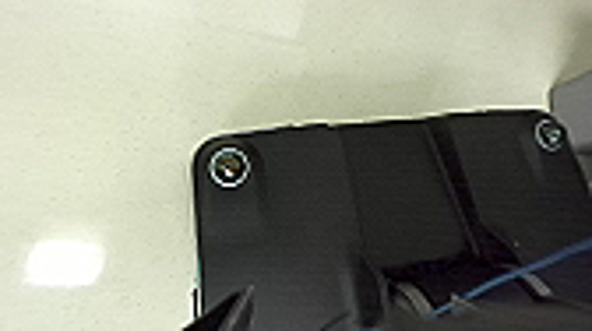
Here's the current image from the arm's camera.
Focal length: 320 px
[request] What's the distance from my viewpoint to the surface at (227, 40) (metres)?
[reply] 0.781 metres
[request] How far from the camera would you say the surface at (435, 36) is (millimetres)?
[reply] 904 millimetres
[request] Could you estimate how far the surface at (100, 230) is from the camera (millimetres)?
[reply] 665 millimetres
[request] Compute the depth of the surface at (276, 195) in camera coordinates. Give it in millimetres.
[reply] 450 millimetres
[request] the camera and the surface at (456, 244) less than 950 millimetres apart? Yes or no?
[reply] Yes
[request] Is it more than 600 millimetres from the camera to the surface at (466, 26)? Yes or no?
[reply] Yes
